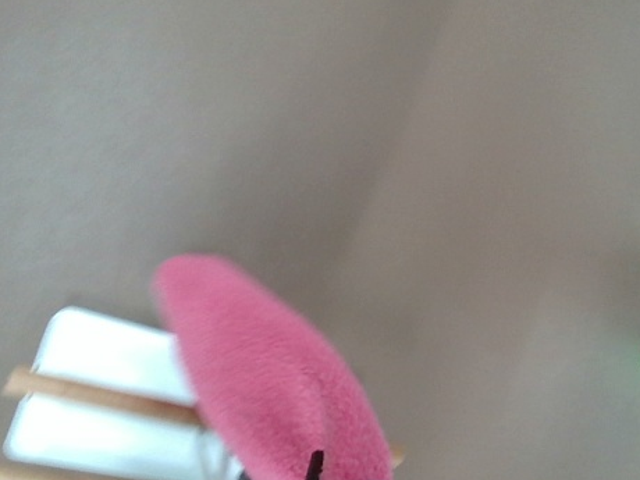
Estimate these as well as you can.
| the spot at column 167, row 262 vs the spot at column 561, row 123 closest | The spot at column 167, row 262. |
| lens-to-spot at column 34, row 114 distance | 38.8 centimetres. |
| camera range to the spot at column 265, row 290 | 43.6 centimetres. |
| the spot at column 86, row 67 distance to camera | 39.7 centimetres. |
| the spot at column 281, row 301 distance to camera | 43.9 centimetres. |
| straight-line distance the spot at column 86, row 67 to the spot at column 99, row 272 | 14.2 centimetres. |
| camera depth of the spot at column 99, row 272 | 39.9 centimetres. |
